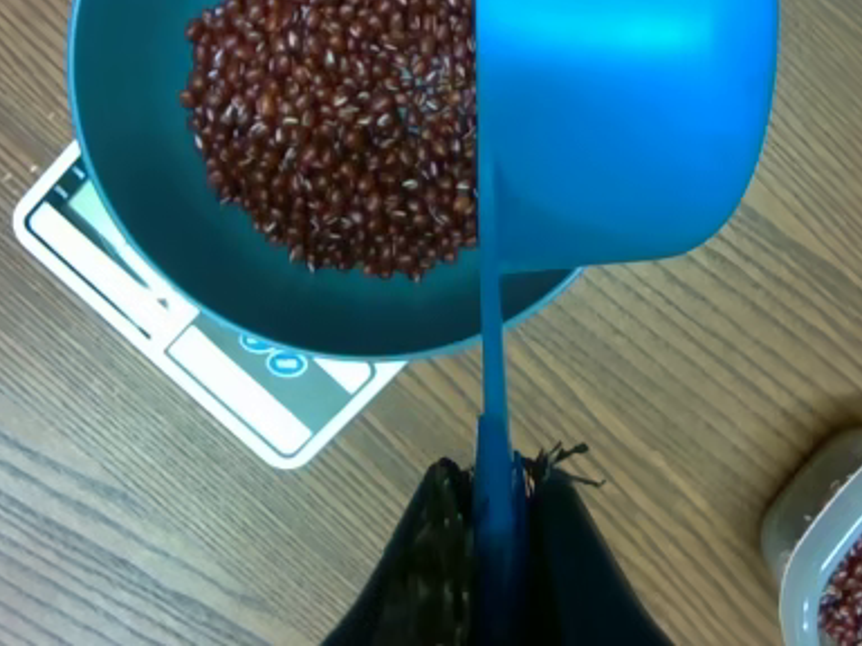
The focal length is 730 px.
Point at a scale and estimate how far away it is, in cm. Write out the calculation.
Position in the image: (283, 395)
Edges: (20, 201), (348, 421)
Size in the image = sqrt((348 - 20)^2 + (421 - 201)^2) = 395 px
True size ≈ 15.4 cm
Depth = focal length * true size / size in the image = 730 * 15.4 / 395 = 28.5 cm
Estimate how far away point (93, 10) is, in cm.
20.2
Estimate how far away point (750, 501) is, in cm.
33.4
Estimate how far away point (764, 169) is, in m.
0.326
